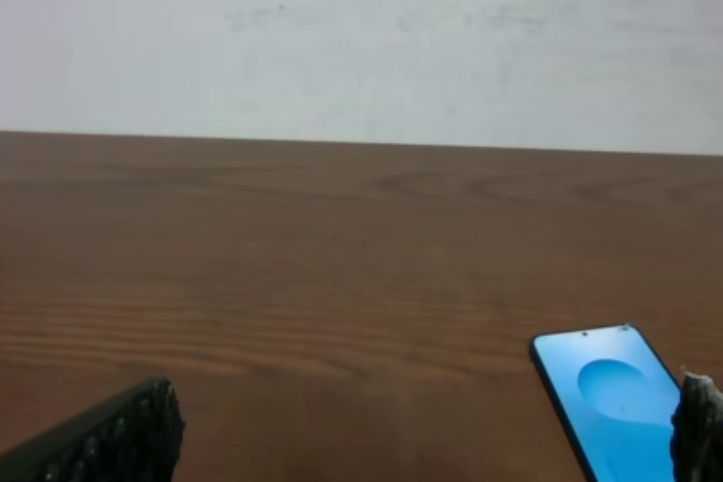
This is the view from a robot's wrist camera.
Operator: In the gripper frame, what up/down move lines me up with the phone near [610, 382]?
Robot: down by 5.9 inches
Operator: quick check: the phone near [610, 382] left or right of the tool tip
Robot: right
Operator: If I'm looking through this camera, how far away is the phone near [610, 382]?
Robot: 12.4 inches
